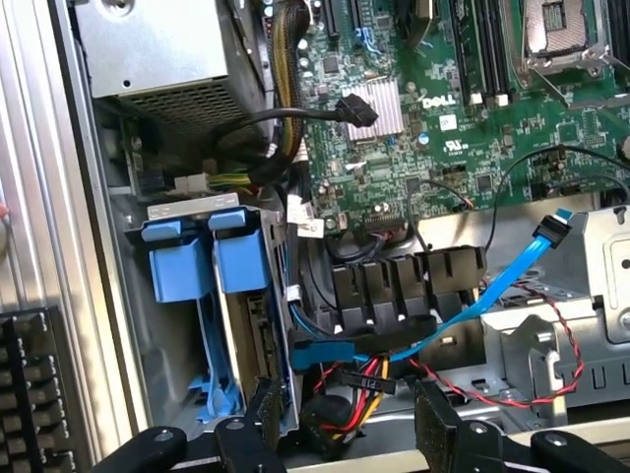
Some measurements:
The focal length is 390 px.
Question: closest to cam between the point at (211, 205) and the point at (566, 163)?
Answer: Should be the point at (211, 205).

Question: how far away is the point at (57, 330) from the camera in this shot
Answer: Its depth is about 34.0 cm.

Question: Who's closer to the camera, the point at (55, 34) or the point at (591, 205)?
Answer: The point at (55, 34) is in front.

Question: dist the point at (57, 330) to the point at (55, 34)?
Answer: Estimated: 26.6 cm.

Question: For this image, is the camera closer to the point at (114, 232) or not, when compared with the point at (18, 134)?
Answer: Yes.

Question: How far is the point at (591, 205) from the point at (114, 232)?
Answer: 37.4 cm or so.

